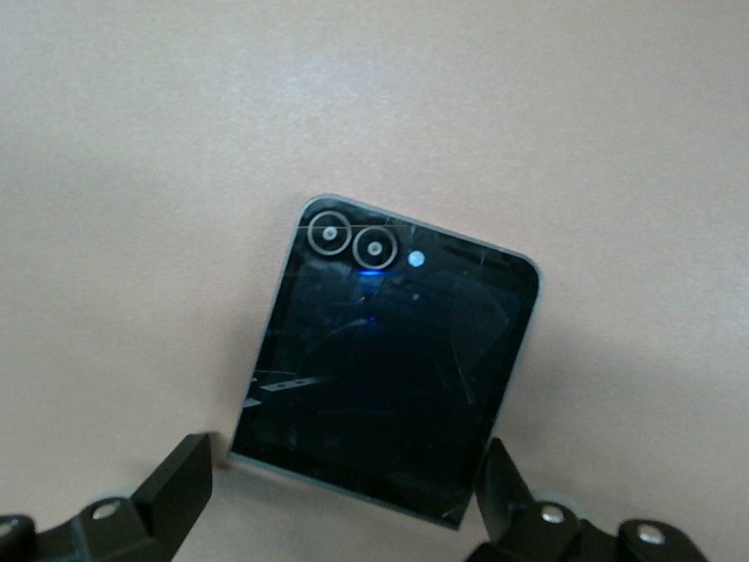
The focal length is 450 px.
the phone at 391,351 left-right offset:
1.5 centimetres right.
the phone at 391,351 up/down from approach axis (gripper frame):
4.2 centimetres up.
